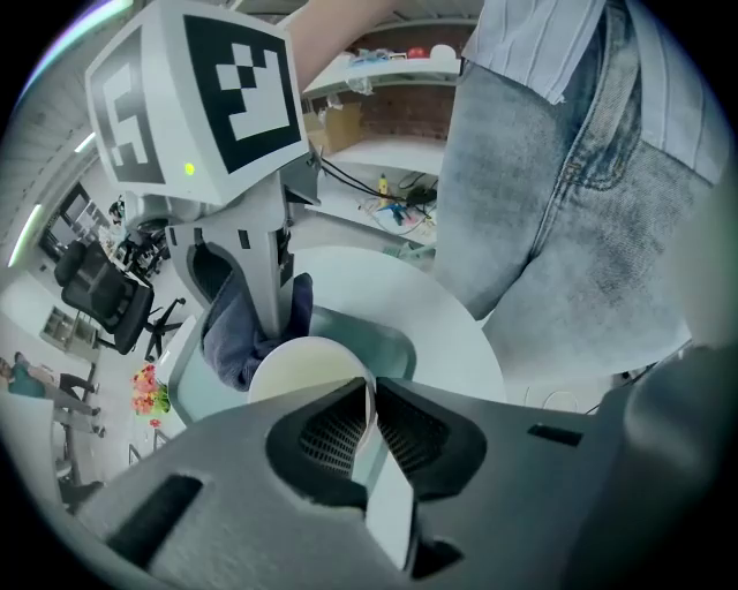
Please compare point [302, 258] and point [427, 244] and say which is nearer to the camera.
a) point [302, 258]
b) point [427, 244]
a
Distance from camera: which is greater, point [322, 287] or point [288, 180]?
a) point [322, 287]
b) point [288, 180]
a
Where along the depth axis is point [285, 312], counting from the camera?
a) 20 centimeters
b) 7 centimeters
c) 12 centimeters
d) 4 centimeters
c
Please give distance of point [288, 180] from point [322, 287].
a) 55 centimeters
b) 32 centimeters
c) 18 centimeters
c
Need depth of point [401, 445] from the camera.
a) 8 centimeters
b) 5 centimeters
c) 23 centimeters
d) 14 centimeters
a
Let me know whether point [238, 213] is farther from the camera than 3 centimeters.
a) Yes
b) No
a
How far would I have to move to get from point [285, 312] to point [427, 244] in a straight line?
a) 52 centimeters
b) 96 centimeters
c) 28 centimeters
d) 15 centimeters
b
